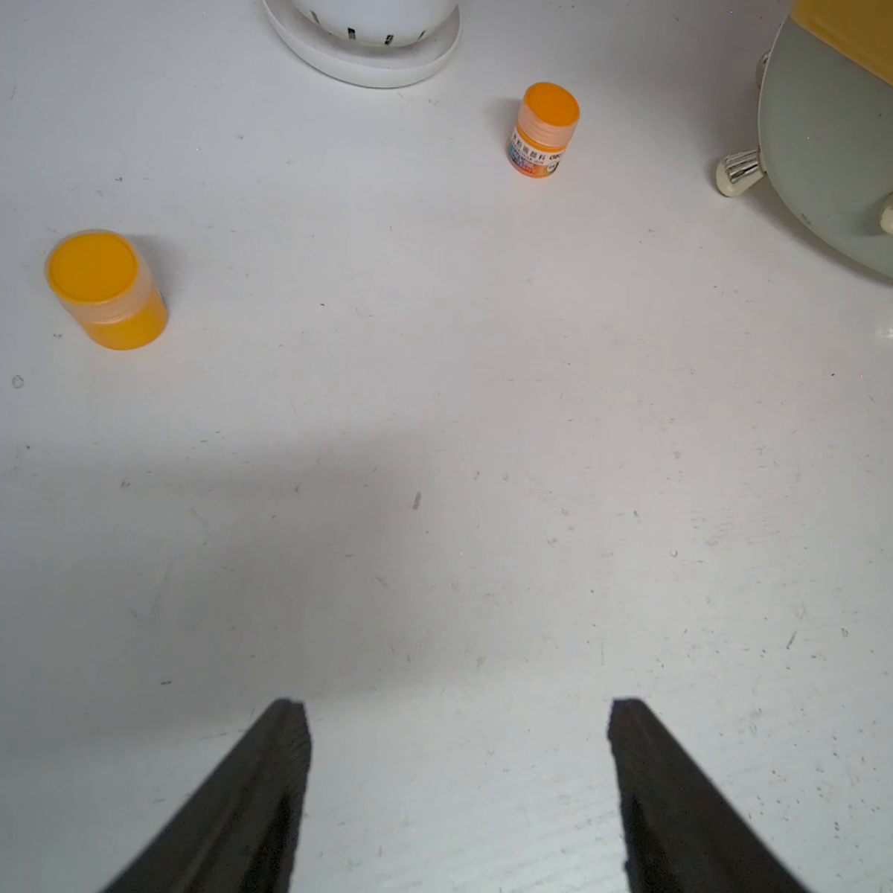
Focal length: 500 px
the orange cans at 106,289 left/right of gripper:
left
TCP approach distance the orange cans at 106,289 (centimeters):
13.1
